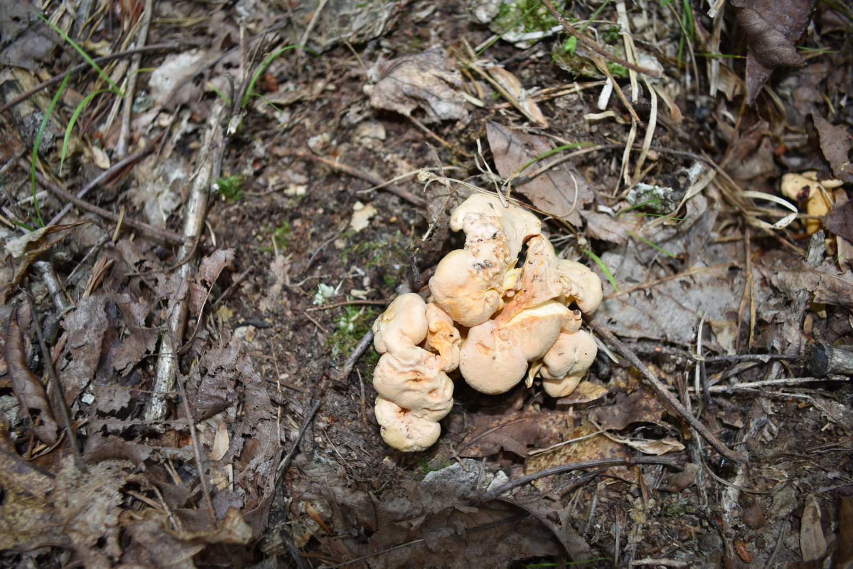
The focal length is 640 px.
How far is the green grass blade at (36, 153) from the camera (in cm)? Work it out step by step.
Edges: (68, 71), (39, 221)
Real size ≈ 13.2 cm
Size in pixels = √((68 − 39)² + (221 − 71)²) = 153 px
Depth = focal length × real size / size in pixels = 640 × 13.2 / 153 = 55.2 cm
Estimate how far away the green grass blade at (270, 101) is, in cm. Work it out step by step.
Edges: (252, 104), (289, 101)
Real size ≈ 3.3 cm
Size in pixels = √((289 − 252)² + (104 − 101)²) = 37 px
Depth = focal length × real size / size in pixels = 640 × 3.3 / 37 = 57.1 cm
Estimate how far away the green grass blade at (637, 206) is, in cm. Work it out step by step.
Edges: (616, 214), (652, 200)
Real size ≈ 3.0 cm
Size in pixels = √((652 − 616)² + (214 − 200)²) = 39 px
Depth = focal length × real size / size in pixels = 640 × 3.0 / 39 = 49.2 cm
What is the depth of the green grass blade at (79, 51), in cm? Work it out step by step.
Edges: (41, 15), (118, 94)
Real size ≈ 10.3 cm
Size in pixels = √((118 − 41)² + (94 − 15)²) = 110 px
Depth = focal length × real size / size in pixels = 640 × 10.3 / 110 = 59.9 cm
